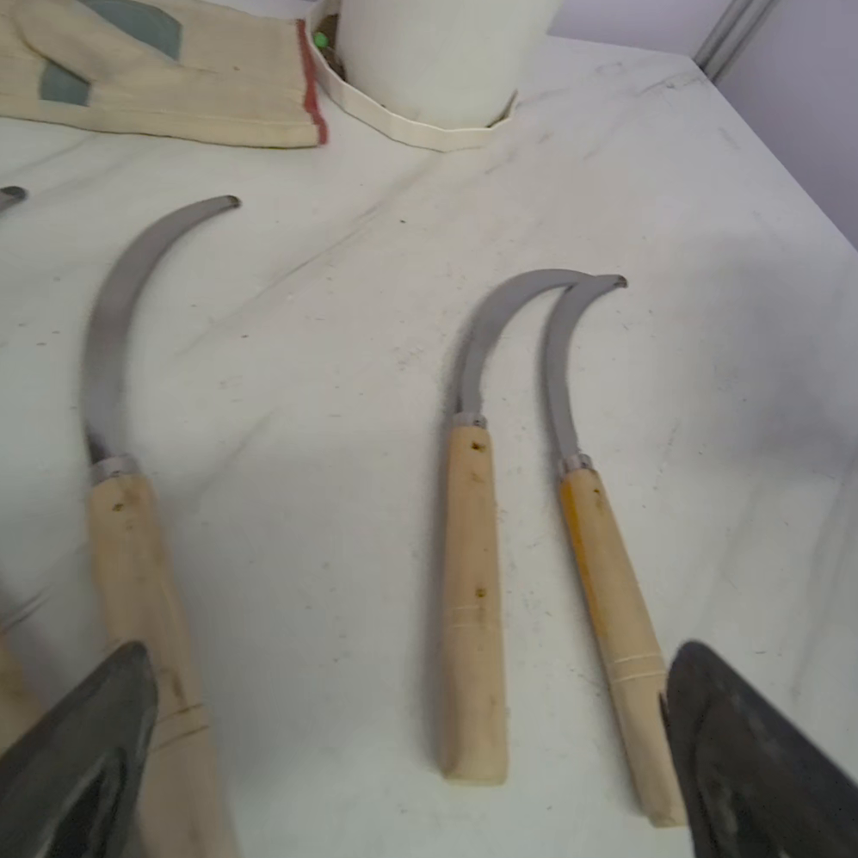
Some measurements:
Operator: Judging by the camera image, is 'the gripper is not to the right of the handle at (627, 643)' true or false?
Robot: True
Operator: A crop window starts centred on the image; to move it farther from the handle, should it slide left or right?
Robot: Left
